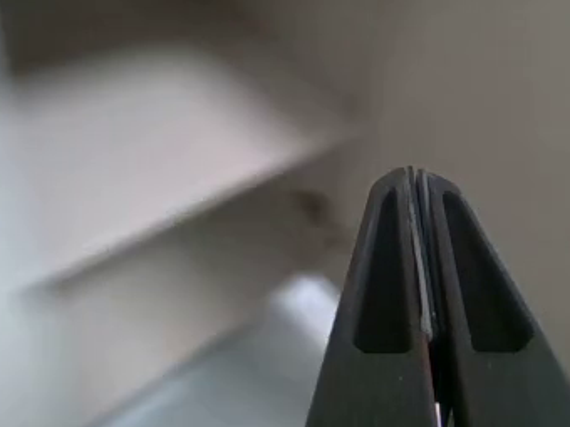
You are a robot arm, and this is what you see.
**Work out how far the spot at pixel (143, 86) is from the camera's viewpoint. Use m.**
0.609

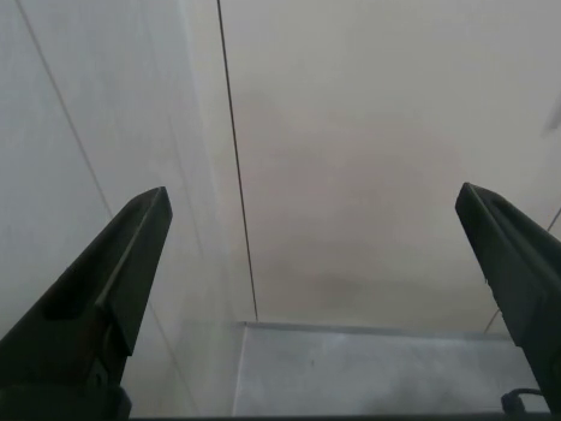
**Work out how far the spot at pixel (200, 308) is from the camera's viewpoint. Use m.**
0.445

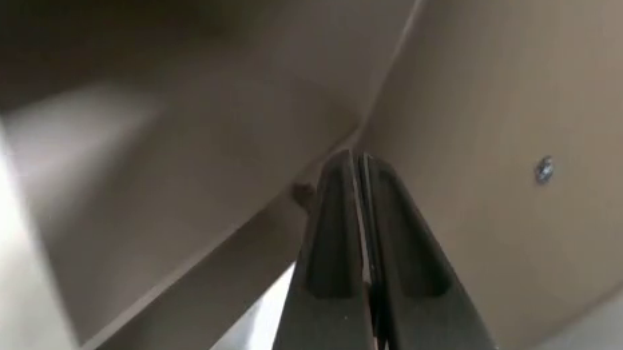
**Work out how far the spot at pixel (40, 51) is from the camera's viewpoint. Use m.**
0.487

